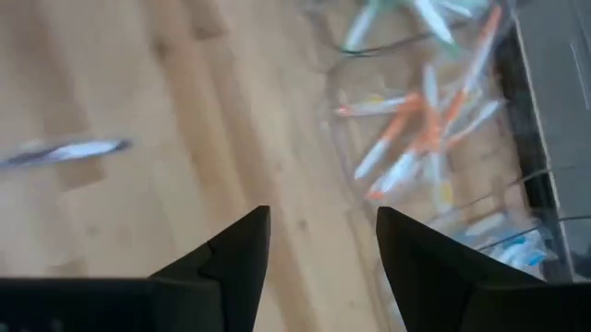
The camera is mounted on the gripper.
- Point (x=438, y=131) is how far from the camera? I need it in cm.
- Depth: 34.2 centimeters.
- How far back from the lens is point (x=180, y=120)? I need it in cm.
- 33.1 centimeters, roughly.
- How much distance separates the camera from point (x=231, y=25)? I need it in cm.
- It's 33.4 centimeters away.
